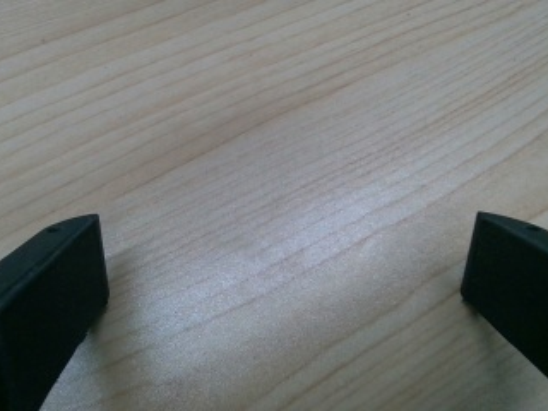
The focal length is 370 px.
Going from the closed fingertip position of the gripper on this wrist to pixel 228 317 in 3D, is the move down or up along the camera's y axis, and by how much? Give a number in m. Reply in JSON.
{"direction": "down", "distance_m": 0.023}

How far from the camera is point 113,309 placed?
0.099m

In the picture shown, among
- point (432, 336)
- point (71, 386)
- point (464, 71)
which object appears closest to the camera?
point (71, 386)

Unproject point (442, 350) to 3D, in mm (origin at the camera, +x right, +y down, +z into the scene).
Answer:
(44, 38, 102)

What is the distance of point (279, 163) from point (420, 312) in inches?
2.37

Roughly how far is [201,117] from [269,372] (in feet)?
0.274

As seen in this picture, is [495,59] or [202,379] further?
[495,59]

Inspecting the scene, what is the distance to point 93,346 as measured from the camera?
87 mm

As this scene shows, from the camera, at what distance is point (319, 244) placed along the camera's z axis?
112 mm

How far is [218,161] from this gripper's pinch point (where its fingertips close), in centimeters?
3.0

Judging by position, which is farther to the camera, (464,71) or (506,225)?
(464,71)

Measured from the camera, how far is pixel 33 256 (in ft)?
0.211

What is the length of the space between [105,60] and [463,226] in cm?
13.8

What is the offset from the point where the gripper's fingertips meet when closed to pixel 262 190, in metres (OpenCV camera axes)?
(-0.004, -0.012, 0.004)

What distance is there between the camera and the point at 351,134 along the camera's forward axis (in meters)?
0.129

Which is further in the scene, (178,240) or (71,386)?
(178,240)

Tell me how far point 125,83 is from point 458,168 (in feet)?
0.390

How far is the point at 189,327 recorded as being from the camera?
98mm

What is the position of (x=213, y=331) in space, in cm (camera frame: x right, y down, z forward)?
(-1.6, 3.4, 9.8)

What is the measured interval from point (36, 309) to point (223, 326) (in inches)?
1.95

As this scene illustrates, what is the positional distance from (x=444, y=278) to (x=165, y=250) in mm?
81

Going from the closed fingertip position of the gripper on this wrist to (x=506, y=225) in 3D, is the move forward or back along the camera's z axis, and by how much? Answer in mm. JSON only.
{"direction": "back", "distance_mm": 31}

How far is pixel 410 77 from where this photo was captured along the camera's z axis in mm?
142

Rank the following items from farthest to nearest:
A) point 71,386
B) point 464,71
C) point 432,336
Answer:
point 464,71, point 432,336, point 71,386

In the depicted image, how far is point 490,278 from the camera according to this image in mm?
87

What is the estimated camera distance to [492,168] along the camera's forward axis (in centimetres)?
12.7

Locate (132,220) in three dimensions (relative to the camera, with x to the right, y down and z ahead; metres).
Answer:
(-0.043, 0.004, 0.110)
